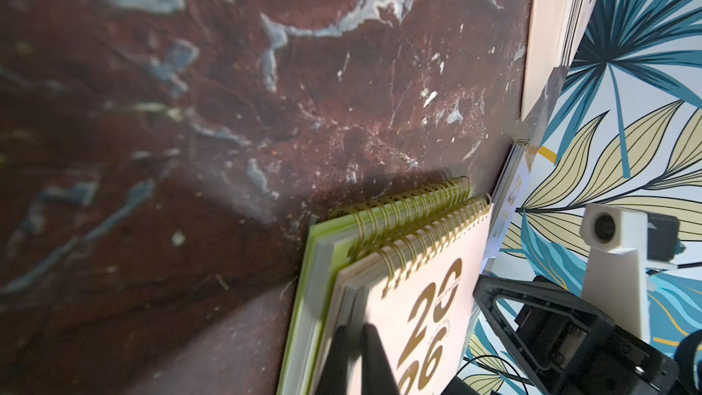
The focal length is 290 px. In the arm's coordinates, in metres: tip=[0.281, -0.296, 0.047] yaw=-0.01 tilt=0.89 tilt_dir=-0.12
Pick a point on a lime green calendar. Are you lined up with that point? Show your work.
Lime green calendar: at (299, 341)
Going straight down, the gripper lands at: (355, 336)
Offset right in the image ≈ -0.009 m
Offset up in the image ≈ -0.010 m
Image right, in the arm's axes = (cos(yaw), sin(yaw)) = (cos(-0.01), sin(-0.01)) = (1.000, -0.010)
Image up, in the arm's axes = (-sin(yaw), cos(yaw)) = (0.010, 1.000)
Move = offset right · image right + offset up · image up = -0.009 · (1.000, -0.010) + (-0.010) · (0.010, 1.000) = (-0.009, -0.010) m
Goal = tip + move = (0.281, -0.296) + (-0.009, -0.010) = (0.272, -0.306) m
Distance to move = √((-0.009)² + (-0.010)²) = 0.013 m
Lined up (within 0.02 m)? 0.013 < 0.02, so yes
